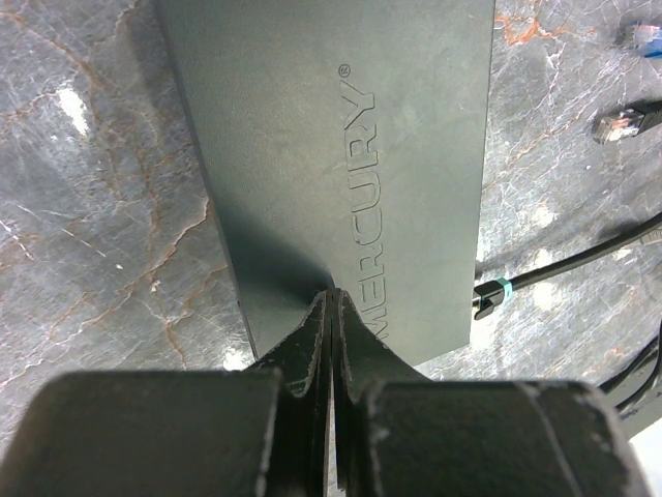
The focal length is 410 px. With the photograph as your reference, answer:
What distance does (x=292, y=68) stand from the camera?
112 millimetres

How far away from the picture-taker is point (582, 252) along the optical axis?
23.8 cm

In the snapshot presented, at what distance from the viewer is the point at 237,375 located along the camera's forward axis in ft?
0.112

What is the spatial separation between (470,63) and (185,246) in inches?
4.60

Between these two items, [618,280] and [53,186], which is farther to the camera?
[618,280]

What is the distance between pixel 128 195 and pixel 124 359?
68mm

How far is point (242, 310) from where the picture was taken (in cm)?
14.1

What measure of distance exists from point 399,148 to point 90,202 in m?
0.102

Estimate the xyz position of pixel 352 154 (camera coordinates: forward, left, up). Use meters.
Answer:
(0.130, -0.005, 0.030)

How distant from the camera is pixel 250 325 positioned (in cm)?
14.5

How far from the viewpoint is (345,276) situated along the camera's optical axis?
0.151 metres

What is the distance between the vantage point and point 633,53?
192 mm

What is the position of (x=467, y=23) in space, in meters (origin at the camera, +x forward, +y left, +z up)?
(0.124, -0.040, 0.070)

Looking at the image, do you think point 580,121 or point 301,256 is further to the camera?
point 580,121

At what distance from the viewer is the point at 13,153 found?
0.382 feet

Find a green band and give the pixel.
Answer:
(505,286)

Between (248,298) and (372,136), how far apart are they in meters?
0.068

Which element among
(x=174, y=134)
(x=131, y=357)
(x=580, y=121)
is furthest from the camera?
(x=580, y=121)
